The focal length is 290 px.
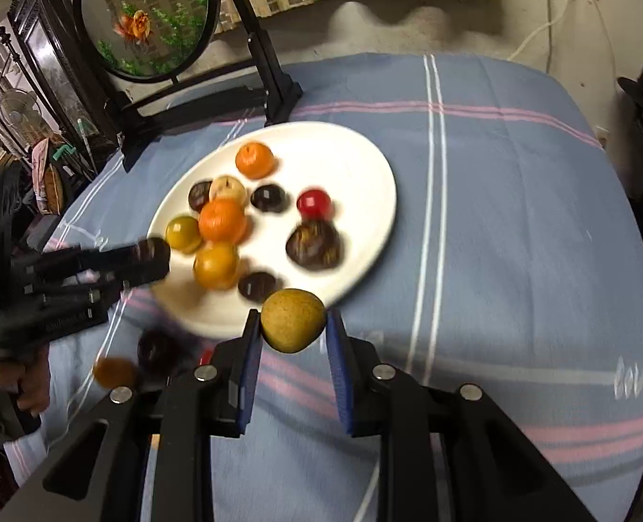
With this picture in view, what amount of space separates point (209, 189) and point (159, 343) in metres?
0.17

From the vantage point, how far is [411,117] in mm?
299

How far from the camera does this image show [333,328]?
0.351 feet

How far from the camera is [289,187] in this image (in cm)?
29.9

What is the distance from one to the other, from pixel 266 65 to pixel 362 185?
0.774ft

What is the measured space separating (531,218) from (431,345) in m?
0.14

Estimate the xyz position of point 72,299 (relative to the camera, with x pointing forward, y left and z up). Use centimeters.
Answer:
(11.2, 13.2, -2.3)

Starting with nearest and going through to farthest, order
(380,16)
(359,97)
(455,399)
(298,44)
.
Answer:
(455,399), (359,97), (380,16), (298,44)

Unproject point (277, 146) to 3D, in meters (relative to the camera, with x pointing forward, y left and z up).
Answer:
(0.325, 0.051, 0.136)

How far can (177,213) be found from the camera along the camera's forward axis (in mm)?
306

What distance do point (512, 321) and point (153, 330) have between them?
0.29 m

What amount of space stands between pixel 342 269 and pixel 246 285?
0.07 m

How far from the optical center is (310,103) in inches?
15.33

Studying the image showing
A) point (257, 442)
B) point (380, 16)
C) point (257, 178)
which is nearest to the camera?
point (257, 442)

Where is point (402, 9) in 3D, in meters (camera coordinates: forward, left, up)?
(0.630, -0.279, 0.778)

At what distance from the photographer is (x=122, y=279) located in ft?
0.52

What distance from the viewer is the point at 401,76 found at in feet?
1.17

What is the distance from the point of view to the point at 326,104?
37.4 cm

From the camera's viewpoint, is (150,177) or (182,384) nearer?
(182,384)

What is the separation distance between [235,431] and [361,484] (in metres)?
0.13

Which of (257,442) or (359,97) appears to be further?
(359,97)

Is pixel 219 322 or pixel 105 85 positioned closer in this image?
pixel 219 322

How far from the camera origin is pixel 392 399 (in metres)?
0.07
